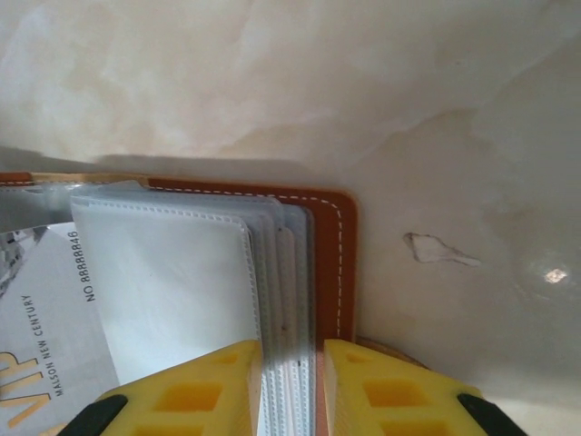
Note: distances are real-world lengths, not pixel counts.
The Euclidean distance from the spot at [507, 48] to the spot at [271, 71] measures 1.8 in.
The camera sees the spot at [507, 48] at a depth of 2.5 in.
The range from the camera to the spot at [539, 341] is 3.1 in.
Given the spot at [96, 213] and the spot at [493, 232], the farther one from the lens is the spot at [96, 213].
